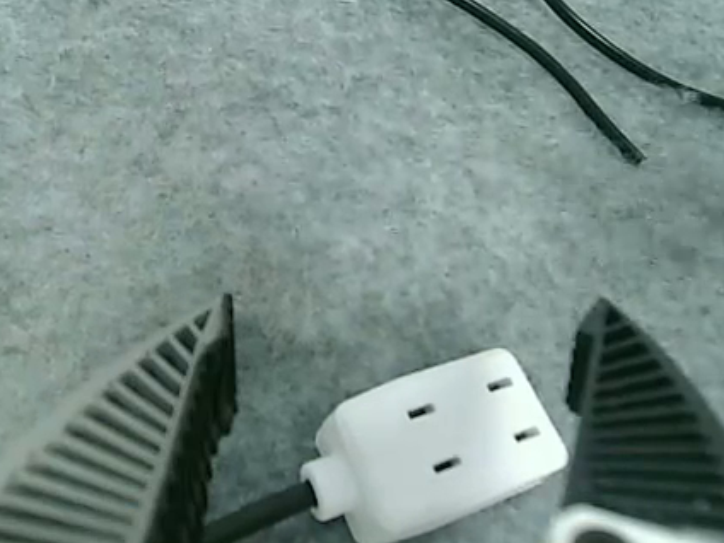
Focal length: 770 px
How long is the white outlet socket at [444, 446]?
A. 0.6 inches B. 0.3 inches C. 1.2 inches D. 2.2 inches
D. 2.2 inches
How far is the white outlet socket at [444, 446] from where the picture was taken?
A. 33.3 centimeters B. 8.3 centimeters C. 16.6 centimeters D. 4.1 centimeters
C. 16.6 centimeters
